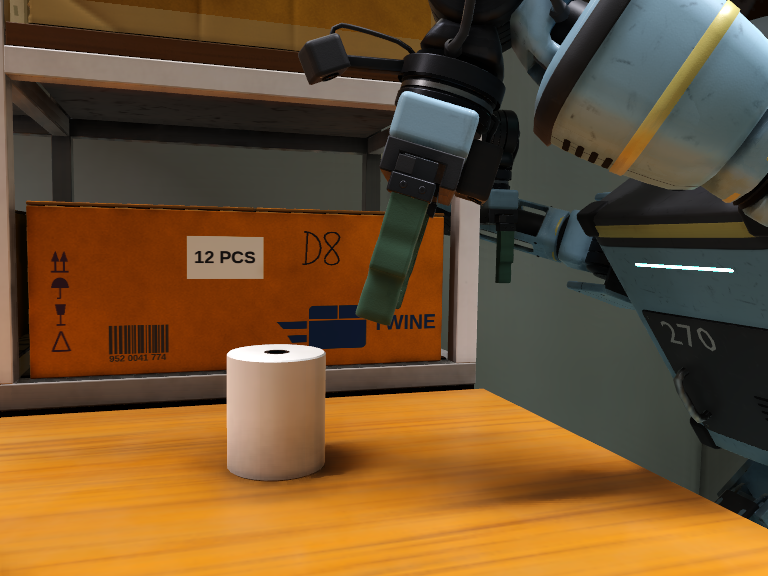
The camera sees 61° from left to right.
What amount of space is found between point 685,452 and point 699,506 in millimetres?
1885

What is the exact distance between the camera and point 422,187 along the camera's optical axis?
0.358 meters

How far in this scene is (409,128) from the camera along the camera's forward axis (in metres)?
0.372

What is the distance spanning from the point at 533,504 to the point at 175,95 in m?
0.603

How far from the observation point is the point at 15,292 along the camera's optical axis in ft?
1.942

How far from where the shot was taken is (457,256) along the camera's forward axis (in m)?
0.708

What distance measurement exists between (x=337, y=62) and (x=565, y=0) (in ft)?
0.458

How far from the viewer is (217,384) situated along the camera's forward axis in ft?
2.090

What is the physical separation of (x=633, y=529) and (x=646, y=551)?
26 millimetres

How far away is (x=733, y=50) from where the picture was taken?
345mm

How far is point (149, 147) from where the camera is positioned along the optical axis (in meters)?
1.520

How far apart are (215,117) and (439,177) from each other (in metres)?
0.547

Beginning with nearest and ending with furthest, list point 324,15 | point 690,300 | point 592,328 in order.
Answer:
point 324,15
point 690,300
point 592,328

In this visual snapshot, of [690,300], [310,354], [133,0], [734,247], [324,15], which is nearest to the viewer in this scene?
[310,354]

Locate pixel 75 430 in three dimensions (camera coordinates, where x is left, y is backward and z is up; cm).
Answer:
(25.2, -52.9, -11.6)

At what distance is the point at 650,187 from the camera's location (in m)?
0.906

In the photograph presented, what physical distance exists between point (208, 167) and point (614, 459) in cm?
130.4

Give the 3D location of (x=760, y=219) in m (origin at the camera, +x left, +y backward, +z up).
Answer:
(-0.215, -0.371, 0.039)

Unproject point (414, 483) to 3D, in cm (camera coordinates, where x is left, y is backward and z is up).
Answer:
(-2.0, -42.6, -12.8)

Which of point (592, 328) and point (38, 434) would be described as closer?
point (38, 434)

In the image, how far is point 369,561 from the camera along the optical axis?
0.322 m

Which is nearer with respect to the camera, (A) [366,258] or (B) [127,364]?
(B) [127,364]

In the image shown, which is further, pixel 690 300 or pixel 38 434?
pixel 690 300
